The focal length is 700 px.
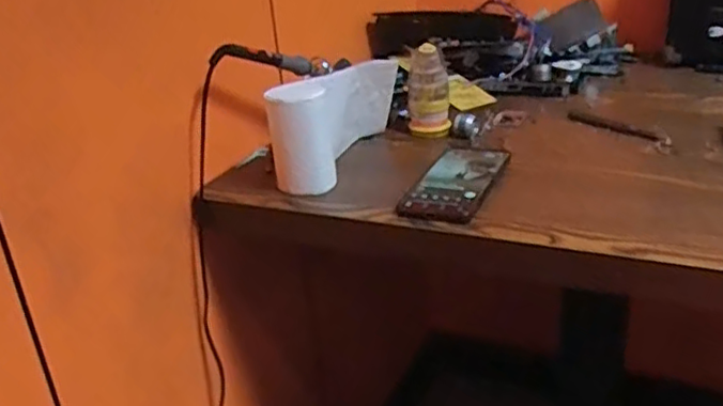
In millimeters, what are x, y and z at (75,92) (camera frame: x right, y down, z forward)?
(-250, -97, 609)

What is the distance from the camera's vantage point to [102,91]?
637 mm

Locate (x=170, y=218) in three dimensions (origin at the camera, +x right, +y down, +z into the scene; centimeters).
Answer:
(-21.1, 1.7, 77.1)

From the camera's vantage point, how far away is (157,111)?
2.354ft

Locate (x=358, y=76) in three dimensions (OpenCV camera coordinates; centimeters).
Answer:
(-0.3, -13.9, 76.6)

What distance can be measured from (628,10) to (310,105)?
618 mm

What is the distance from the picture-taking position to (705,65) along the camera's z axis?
3.125 feet

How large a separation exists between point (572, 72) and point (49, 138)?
677 mm

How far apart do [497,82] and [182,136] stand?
0.437m

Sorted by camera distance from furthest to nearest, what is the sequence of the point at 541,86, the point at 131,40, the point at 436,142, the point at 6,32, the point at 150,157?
the point at 541,86 > the point at 436,142 > the point at 150,157 > the point at 131,40 > the point at 6,32

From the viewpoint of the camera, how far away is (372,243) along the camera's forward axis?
1061 mm

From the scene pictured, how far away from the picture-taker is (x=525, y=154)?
734 mm

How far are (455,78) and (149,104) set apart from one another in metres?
0.427

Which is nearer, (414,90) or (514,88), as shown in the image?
(414,90)

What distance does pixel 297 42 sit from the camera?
33.29 inches

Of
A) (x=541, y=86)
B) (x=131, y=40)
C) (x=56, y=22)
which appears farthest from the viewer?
(x=541, y=86)

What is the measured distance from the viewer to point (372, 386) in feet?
3.849

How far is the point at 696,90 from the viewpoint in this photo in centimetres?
90.6

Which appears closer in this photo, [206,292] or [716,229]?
[716,229]

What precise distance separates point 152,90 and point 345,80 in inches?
7.89

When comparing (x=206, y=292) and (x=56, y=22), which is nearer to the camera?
(x=56, y=22)

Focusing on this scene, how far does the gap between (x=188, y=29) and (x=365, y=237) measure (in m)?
0.453

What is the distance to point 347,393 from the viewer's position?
3.734 ft
